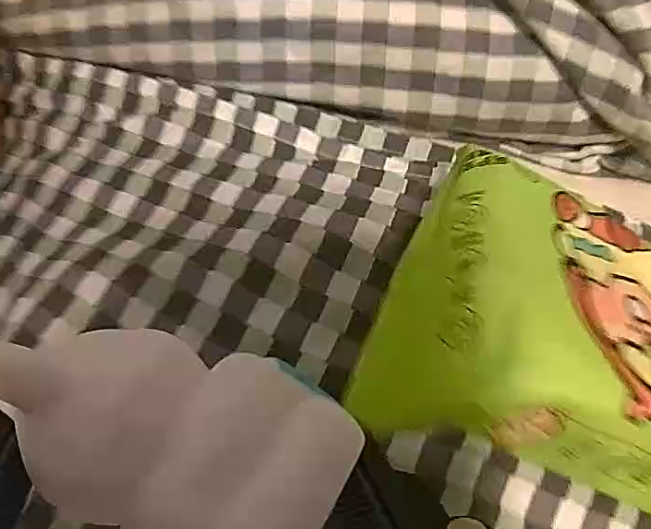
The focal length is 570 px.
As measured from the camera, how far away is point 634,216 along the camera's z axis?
0.731 ft

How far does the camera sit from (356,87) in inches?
8.11

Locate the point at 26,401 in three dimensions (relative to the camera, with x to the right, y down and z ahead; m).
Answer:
(-0.049, 0.023, 0.084)

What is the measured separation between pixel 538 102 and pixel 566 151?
2.6 centimetres

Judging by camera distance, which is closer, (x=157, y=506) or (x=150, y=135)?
(x=157, y=506)

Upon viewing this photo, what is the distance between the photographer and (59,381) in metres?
0.087

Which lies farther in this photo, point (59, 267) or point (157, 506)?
point (59, 267)

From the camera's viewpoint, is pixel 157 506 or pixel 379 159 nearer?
pixel 157 506

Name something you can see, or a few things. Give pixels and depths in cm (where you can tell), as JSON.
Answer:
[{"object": "white rubbery rabbit toy", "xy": [182, 462], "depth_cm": 8.8}, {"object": "green snack bag", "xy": [570, 332]}]

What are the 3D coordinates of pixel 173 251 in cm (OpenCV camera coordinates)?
(-5.4, -0.5, 19.8)

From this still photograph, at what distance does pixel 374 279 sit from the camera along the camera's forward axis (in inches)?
7.60

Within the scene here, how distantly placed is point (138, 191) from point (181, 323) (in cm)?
6.7

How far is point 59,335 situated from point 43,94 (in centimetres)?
12.5

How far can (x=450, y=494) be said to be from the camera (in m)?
0.149

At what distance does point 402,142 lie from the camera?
0.217 m

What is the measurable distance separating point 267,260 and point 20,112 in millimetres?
149

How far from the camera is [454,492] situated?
0.150 m

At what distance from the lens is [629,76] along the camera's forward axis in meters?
0.186
